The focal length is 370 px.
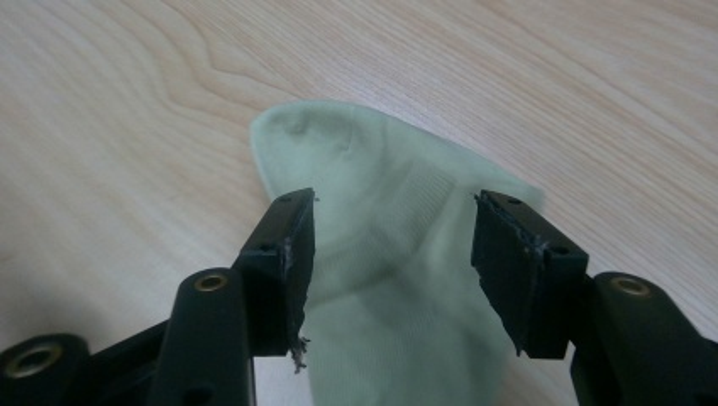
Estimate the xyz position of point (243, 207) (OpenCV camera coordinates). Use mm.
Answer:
(-48, 2, 152)

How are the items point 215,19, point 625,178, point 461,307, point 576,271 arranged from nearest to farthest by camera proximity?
1. point 576,271
2. point 461,307
3. point 625,178
4. point 215,19

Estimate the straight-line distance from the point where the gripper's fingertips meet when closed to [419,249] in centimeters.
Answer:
1.5

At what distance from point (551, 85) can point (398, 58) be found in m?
0.068

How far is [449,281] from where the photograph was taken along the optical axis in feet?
0.366

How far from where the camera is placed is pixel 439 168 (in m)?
0.139

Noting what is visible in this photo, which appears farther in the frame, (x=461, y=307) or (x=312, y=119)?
(x=312, y=119)

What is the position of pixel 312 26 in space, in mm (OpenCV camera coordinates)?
(-23, -87, 180)

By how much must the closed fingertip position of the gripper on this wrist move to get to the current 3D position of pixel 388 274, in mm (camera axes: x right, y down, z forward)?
(1, 16, 5)

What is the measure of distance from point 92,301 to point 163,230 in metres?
0.038

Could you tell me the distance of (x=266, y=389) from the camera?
0.422 ft

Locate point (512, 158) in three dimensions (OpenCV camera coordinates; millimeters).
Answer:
(62, -18, 149)

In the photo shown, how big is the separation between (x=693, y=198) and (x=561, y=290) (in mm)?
110

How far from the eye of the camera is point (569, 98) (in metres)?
0.156

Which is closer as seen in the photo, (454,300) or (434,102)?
(454,300)

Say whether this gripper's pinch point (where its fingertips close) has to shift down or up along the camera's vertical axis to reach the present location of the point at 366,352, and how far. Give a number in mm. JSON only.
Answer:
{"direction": "down", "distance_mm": 38}

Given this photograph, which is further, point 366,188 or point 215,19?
point 215,19

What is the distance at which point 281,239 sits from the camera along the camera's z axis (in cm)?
7.6

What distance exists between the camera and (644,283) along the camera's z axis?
0.068 m

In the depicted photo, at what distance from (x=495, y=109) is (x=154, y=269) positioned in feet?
0.510

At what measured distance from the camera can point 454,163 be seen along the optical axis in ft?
0.461

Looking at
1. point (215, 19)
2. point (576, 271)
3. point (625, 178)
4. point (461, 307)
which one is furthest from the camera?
point (215, 19)

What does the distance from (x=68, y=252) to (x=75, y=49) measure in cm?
11.0

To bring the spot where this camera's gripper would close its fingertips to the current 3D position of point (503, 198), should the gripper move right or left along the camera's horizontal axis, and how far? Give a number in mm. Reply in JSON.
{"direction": "right", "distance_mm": 29}

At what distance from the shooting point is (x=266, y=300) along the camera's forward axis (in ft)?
0.243

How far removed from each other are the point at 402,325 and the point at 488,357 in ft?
0.119

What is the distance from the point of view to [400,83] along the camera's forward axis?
6.50 inches
